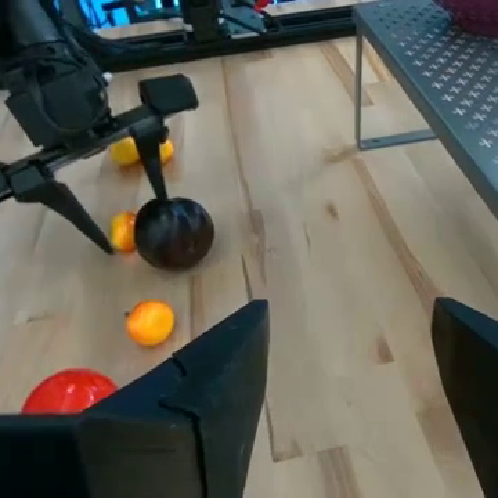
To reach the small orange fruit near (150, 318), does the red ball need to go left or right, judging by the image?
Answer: right
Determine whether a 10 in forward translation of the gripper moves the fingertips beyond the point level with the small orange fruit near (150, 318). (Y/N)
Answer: Y
